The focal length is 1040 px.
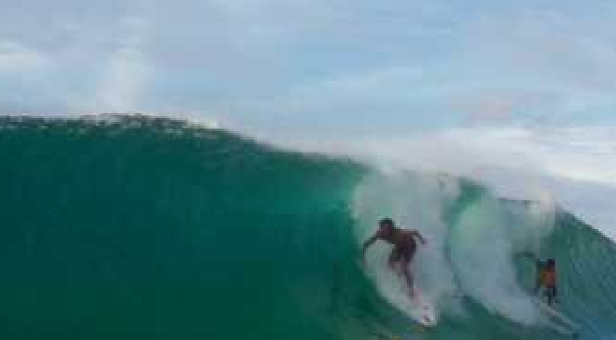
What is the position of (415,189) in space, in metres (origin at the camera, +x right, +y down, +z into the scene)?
(1.50, 0.27, 14.48)

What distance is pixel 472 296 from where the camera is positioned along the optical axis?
1302 centimetres

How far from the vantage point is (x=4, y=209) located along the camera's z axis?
12477 millimetres

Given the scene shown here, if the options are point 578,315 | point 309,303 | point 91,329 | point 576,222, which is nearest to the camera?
point 91,329

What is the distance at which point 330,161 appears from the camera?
15611 millimetres

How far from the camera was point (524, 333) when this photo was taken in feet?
41.7

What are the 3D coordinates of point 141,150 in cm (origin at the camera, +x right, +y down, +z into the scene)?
(-231, -28, 1486)

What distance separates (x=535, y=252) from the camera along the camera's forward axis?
1555 centimetres

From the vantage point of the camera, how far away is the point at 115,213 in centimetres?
1306

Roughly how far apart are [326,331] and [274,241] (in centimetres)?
248

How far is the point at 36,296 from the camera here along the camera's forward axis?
10620mm

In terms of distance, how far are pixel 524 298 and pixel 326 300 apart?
315 centimetres

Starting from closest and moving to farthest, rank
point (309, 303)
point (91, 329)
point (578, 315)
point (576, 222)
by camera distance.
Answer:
point (91, 329), point (309, 303), point (578, 315), point (576, 222)

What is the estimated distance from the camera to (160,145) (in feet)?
49.6

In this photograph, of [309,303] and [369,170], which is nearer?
[309,303]

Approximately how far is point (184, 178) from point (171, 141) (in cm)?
106

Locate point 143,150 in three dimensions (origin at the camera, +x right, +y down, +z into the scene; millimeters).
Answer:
(-2291, -285, 14872)

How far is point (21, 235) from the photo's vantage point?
12.0 m

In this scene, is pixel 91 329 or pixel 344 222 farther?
pixel 344 222

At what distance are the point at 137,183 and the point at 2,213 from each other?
6.71 ft

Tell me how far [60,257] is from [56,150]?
2.95 meters

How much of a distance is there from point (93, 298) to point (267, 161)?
16.7 ft
